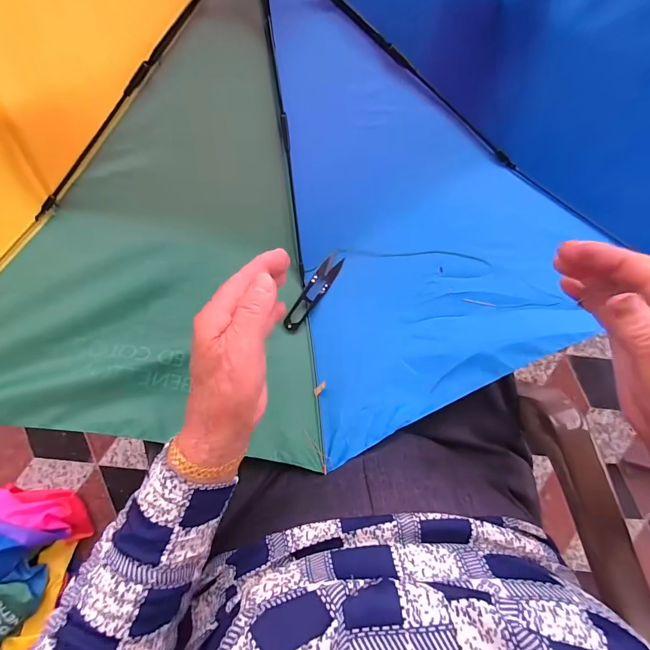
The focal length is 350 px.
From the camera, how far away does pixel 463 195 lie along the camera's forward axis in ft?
1.258

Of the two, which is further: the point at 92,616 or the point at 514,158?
the point at 514,158

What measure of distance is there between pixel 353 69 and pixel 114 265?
1.025ft

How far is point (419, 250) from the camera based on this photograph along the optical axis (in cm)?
40.0

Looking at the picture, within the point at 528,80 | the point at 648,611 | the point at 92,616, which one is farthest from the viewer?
the point at 528,80

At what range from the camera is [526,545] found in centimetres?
26.5

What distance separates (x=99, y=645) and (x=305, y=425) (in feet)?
0.689

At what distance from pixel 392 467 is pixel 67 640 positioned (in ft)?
0.797

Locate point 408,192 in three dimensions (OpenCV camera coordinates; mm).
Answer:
(95, -149, 392)

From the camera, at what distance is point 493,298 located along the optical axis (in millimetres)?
362

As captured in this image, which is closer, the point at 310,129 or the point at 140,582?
the point at 140,582

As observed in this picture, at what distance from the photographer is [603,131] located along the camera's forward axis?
0.338 m

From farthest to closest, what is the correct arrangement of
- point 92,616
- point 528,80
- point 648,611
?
point 528,80, point 648,611, point 92,616

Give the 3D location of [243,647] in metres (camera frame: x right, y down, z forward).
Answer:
(-0.043, 0.171, 0.185)

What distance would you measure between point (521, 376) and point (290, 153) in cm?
74.5

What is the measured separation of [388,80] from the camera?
35.7 cm

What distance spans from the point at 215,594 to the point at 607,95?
56.2 centimetres

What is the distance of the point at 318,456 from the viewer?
34.5 cm

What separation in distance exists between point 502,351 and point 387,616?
0.818ft

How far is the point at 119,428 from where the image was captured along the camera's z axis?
0.312 m

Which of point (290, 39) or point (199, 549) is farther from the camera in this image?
point (290, 39)

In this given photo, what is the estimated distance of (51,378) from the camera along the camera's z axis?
319 millimetres

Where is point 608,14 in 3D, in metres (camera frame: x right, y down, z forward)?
(0.256, -0.280, 0.312)
